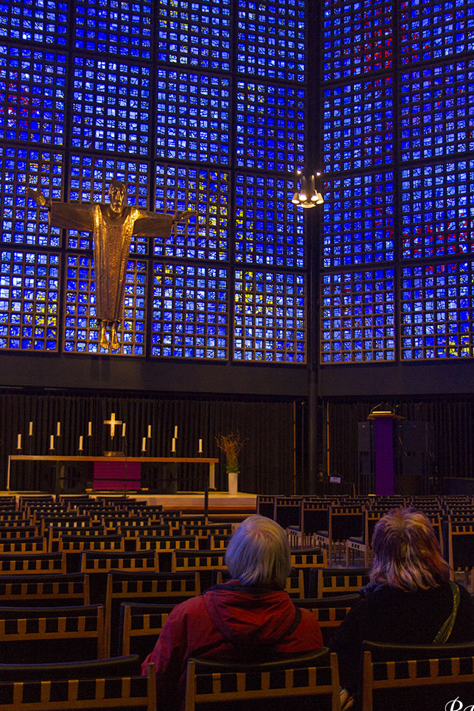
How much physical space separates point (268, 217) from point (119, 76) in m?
6.28

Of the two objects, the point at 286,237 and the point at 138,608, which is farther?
the point at 286,237

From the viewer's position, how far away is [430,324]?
22.2 metres

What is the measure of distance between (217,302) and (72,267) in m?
4.46

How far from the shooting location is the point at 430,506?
10579mm

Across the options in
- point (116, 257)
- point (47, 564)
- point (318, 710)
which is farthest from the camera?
point (116, 257)

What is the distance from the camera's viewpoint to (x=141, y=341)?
22.0m

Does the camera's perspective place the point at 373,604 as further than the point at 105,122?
No

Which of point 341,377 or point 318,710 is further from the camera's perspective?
point 341,377

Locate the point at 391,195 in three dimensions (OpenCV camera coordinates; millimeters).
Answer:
(4875, -5073, 23339)

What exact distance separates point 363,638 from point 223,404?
20287 mm

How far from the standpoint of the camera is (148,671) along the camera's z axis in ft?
7.18

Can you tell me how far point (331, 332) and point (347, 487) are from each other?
4.90 m

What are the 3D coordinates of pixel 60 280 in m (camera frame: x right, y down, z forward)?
(-5.15, -2.18, 21.48)

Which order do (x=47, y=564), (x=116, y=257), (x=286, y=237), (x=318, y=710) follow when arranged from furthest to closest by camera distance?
(x=286, y=237)
(x=116, y=257)
(x=47, y=564)
(x=318, y=710)

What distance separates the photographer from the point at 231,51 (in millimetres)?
23758

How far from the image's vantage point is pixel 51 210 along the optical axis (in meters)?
20.0

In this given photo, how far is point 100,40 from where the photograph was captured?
22.6 metres

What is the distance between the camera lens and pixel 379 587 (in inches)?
126

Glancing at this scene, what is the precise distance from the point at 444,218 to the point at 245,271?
20.7 ft

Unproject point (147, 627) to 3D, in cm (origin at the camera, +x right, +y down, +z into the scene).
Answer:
(-40, 122, 332)

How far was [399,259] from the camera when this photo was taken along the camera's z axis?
22832 mm

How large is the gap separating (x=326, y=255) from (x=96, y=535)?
18613 mm
